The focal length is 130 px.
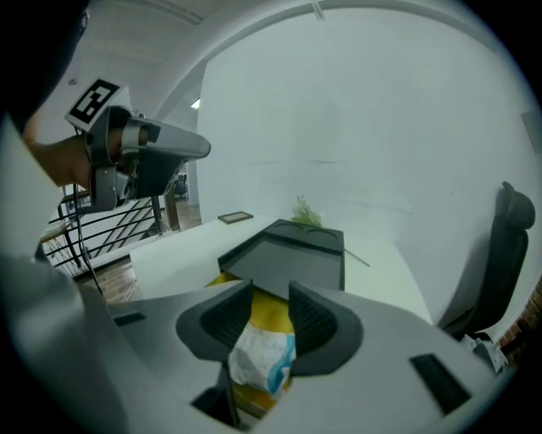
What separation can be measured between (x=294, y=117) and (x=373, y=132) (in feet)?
1.108

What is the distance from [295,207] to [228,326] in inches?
16.13

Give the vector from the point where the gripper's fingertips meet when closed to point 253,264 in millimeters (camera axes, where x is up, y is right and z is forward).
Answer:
(-38, -29, 130)

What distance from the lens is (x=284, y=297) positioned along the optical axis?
16.5cm

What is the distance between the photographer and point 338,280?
0.632 feet

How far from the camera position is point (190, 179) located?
4025 millimetres

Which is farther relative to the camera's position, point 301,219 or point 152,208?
point 152,208

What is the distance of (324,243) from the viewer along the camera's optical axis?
27.6 cm

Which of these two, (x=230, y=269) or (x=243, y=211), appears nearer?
(x=230, y=269)

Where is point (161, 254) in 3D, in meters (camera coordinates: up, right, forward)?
(-0.114, -0.334, 0.306)

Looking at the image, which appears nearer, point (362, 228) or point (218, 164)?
point (362, 228)

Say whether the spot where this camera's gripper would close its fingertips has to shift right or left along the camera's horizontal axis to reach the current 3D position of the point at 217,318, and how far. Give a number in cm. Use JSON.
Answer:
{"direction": "left", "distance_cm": 2.5}

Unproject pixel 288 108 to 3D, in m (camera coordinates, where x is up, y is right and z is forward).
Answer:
(0.509, 0.076, 0.487)

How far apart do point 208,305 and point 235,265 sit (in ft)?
0.582

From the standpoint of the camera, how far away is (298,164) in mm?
541

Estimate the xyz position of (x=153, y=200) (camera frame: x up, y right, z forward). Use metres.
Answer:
(0.253, -1.797, 1.522)

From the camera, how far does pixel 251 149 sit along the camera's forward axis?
64.5 centimetres

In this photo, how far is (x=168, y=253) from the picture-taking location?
0.321 meters

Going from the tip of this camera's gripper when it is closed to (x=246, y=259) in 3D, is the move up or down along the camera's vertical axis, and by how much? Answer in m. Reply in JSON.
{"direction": "down", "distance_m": 0.033}

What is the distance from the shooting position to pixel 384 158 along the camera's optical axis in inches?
14.08

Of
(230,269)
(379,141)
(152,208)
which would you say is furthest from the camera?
(152,208)

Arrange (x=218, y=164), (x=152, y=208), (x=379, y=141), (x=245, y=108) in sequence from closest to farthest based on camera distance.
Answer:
(x=379, y=141), (x=245, y=108), (x=218, y=164), (x=152, y=208)

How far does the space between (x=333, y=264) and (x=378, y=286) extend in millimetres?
145

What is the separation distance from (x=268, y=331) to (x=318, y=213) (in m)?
0.485

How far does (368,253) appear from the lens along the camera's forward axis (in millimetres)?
363

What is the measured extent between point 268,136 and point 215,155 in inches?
17.26

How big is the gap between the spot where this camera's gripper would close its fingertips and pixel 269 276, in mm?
110
